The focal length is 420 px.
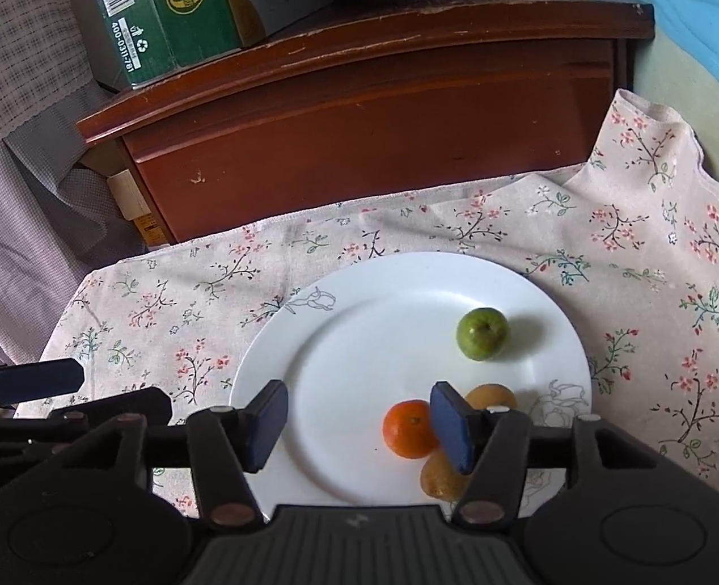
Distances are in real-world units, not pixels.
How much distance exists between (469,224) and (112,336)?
32.9 cm

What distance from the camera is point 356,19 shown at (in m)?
0.256

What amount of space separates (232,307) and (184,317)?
51 millimetres

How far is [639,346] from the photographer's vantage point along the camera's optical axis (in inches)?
8.45

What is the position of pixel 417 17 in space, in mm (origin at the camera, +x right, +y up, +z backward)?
(39, 186, -241)

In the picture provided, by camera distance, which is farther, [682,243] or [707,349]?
[682,243]

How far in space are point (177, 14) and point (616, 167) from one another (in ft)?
1.177

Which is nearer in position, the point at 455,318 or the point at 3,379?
the point at 3,379

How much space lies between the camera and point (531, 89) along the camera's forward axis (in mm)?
285

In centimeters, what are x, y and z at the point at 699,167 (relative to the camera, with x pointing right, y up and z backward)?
(20.7, 7.5, -18.6)

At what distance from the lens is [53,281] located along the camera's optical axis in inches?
19.78

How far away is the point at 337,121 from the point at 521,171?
0.164 meters

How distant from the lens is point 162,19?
243 millimetres

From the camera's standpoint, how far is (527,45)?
258 millimetres

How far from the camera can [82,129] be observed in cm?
30.6

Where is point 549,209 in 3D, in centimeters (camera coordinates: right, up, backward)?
(15.2, 6.6, -30.9)

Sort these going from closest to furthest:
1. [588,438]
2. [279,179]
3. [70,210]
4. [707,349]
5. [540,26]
[588,438]
[707,349]
[540,26]
[279,179]
[70,210]

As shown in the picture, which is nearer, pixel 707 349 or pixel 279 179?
pixel 707 349

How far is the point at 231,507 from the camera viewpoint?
0.059 metres

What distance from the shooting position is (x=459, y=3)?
0.794ft

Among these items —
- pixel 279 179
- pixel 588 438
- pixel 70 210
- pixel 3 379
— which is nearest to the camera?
pixel 588 438

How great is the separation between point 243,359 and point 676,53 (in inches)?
14.65

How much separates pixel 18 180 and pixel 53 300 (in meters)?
0.196
